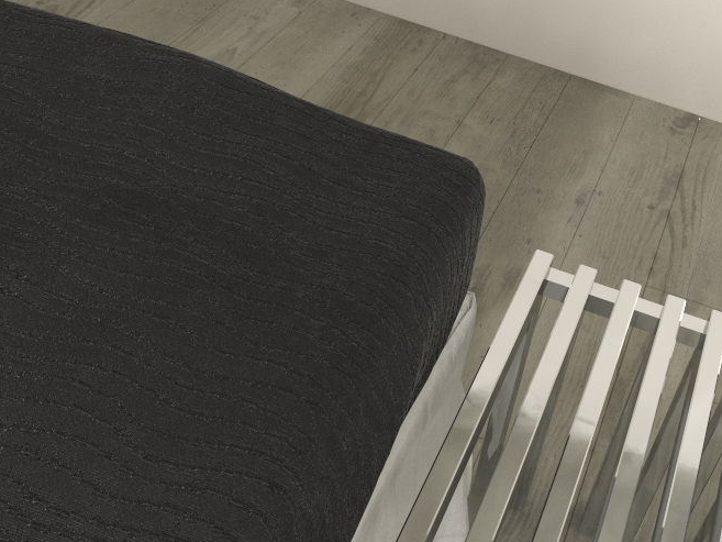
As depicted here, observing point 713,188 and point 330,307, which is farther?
point 713,188

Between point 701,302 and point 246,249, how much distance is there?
1470mm

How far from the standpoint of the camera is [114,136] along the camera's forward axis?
1.17 m

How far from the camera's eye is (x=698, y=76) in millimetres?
2734

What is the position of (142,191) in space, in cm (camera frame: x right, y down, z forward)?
(-23, -8, 110)

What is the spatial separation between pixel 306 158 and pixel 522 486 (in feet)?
2.66

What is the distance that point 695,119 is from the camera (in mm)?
2786

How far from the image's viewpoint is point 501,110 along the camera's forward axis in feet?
8.94

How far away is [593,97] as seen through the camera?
111 inches

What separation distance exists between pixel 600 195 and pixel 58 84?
5.14 feet

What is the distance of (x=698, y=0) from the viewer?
8.54ft

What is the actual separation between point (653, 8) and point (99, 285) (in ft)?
7.04

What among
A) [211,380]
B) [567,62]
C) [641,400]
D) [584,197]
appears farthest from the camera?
[567,62]

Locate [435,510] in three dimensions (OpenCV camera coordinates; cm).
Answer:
(8, 27, 108)

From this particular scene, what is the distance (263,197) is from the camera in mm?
1113

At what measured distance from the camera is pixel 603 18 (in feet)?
9.06

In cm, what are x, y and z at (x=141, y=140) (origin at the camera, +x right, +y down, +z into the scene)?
(-24, -15, 116)

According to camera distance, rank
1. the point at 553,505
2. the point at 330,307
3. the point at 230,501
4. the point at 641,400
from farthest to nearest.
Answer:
the point at 641,400 > the point at 553,505 > the point at 330,307 > the point at 230,501

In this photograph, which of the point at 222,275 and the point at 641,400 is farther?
the point at 641,400

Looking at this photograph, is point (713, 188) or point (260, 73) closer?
point (713, 188)

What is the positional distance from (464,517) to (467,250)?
58 cm

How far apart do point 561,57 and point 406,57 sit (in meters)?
0.47

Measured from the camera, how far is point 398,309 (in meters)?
1.01
